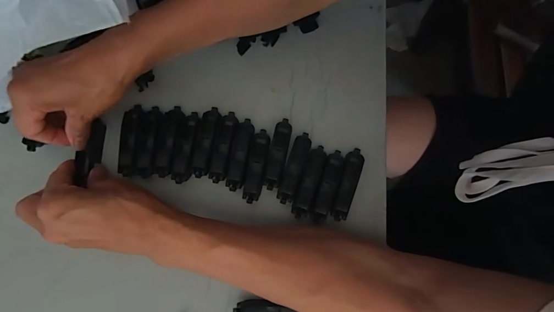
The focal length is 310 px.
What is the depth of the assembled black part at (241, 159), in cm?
31.7
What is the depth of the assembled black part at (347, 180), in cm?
31.3
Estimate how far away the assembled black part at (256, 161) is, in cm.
31.4
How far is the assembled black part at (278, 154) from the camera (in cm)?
31.8
